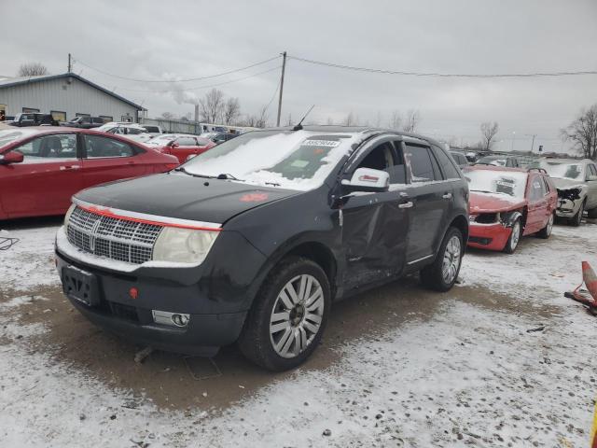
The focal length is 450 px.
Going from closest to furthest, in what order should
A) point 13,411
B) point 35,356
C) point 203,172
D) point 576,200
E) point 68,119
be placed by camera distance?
point 13,411, point 35,356, point 203,172, point 576,200, point 68,119

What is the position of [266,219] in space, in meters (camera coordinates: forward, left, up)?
(2.74, 0.20, 0.03)

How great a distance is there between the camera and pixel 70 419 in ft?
7.86

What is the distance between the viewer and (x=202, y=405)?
261 centimetres

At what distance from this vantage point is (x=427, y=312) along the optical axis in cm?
448

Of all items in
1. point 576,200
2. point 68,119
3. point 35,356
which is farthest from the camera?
point 68,119

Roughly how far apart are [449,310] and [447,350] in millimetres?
1069

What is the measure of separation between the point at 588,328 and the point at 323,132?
3.16 metres

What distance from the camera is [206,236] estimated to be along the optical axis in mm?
2541

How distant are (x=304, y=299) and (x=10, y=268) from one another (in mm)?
3419

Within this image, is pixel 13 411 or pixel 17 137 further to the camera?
pixel 17 137

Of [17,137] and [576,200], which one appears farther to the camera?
[576,200]

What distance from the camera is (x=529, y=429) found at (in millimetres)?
2598

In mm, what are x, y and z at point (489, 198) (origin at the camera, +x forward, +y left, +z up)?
(7695, -3264, 439)

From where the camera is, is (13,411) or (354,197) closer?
(13,411)

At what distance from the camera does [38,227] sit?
258 inches

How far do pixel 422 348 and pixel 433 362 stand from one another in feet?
0.82

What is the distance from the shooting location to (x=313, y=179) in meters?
3.29

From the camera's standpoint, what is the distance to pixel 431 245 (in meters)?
4.62

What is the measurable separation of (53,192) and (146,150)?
1710 millimetres

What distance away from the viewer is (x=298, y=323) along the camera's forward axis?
3.06 meters

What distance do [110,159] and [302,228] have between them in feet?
17.1

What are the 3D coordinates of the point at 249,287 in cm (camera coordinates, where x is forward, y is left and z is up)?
(264, 29, -37)
